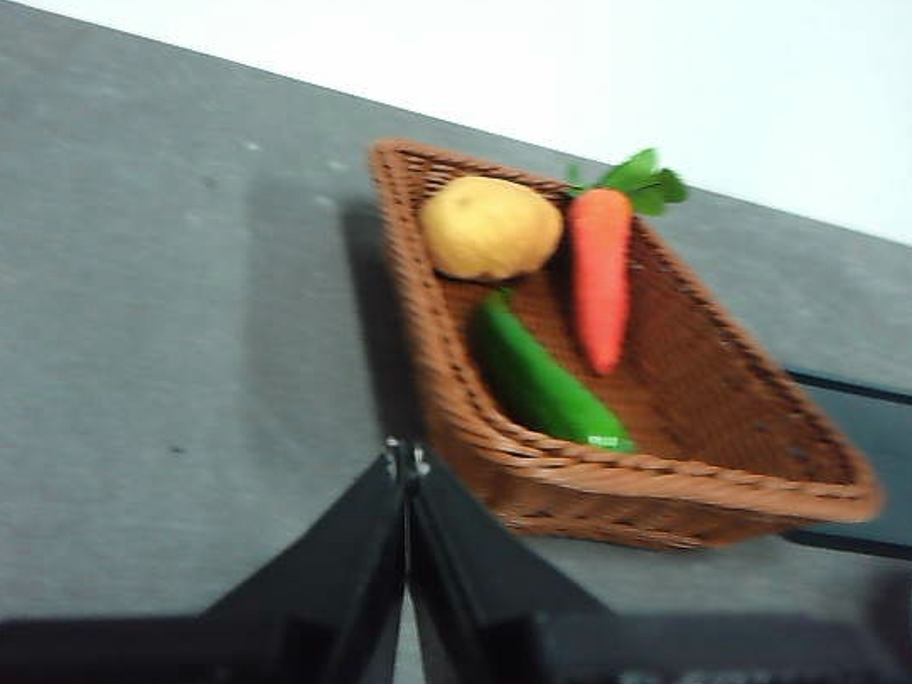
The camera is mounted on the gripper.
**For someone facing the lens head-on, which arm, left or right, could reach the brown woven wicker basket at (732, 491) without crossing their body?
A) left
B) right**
A) left

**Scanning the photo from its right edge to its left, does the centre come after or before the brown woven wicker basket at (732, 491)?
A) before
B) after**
B) after

